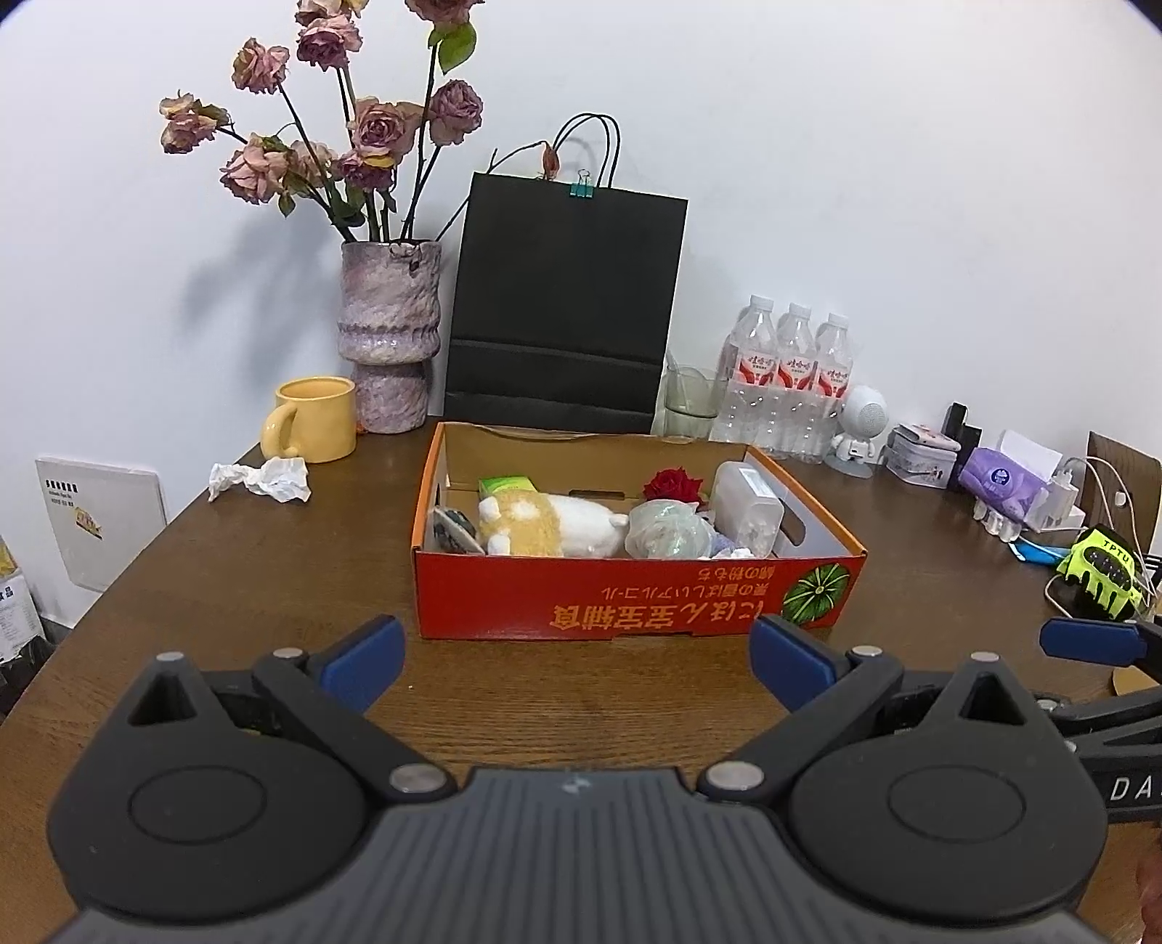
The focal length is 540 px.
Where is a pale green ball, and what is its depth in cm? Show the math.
Pixel: (669, 538)
Edges: (629, 529), (709, 529)
Apparent size = 709 - 629 = 80 px
True size ≈ 5.9 cm
Depth = focal length × true size / apparent size = 540 × 5.9 / 80 = 39.8 cm
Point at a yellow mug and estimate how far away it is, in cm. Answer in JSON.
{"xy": [317, 429], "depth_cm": 53.4}
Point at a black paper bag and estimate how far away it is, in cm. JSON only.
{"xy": [567, 313], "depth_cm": 60.1}
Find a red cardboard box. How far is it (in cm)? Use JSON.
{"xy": [640, 603], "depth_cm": 34.8}
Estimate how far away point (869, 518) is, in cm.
61.0
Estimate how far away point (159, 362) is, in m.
0.683
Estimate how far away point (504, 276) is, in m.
0.580
